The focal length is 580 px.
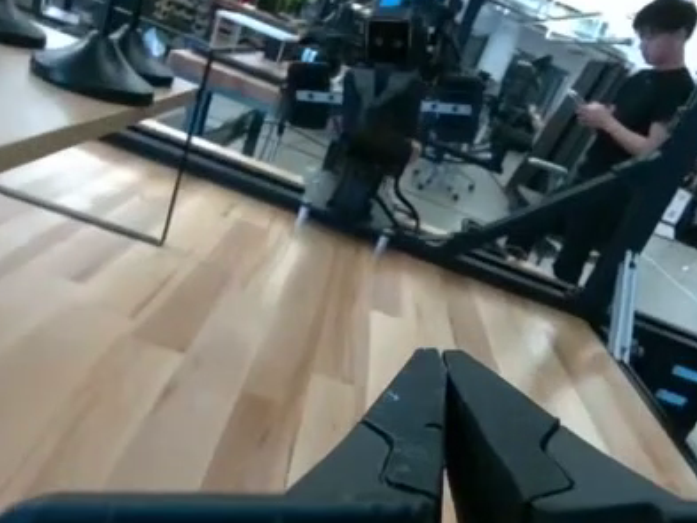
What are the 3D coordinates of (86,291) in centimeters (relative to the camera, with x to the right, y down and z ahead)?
(-19.3, 2.3, 43.7)

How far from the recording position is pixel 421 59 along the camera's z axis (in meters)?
0.579

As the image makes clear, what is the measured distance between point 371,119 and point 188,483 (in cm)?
36.7

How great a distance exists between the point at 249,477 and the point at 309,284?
0.280m

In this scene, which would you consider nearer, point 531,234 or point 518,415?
point 518,415

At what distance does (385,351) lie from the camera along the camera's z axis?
510 mm

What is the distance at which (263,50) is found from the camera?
2296 mm

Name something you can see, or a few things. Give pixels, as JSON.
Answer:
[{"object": "person", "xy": [650, 87]}]

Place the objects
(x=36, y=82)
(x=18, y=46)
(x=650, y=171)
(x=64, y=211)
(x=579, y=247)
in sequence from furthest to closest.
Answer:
(x=579, y=247), (x=650, y=171), (x=64, y=211), (x=18, y=46), (x=36, y=82)

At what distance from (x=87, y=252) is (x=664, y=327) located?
791 millimetres

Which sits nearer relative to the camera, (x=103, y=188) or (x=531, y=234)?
(x=103, y=188)

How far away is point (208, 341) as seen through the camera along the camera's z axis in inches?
17.01

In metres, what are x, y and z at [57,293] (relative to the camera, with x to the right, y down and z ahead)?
(-0.208, 0.023, 0.425)

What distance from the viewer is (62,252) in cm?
47.5

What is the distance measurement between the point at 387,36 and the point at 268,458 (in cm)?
41.6

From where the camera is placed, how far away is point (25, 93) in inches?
12.23

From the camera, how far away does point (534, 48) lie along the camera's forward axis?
3576 mm

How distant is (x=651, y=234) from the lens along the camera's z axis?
0.754 meters
